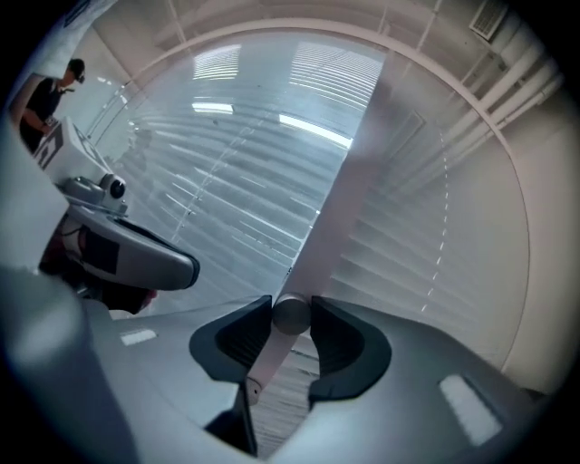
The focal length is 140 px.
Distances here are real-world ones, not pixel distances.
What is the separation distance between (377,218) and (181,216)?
9.90 inches

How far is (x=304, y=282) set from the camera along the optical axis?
0.106 meters

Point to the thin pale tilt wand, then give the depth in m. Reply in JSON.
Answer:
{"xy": [317, 245], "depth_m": 0.109}

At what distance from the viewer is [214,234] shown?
0.152m

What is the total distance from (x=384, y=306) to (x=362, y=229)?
94mm

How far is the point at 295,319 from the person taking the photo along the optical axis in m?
0.095

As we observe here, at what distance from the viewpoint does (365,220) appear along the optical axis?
0.475 feet

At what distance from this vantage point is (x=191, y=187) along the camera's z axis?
0.166m

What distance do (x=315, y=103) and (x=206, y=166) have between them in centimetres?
20.9

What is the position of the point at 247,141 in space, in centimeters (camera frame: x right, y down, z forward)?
(-6.3, -12.8, 17.5)

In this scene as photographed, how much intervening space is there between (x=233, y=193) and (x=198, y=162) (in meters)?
0.089

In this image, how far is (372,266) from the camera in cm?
13.6

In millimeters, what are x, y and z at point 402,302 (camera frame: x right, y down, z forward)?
(135, 88, 127)

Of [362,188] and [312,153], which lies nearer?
[362,188]

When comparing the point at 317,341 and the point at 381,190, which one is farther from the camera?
the point at 381,190

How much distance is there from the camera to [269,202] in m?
0.157

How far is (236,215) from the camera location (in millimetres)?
156
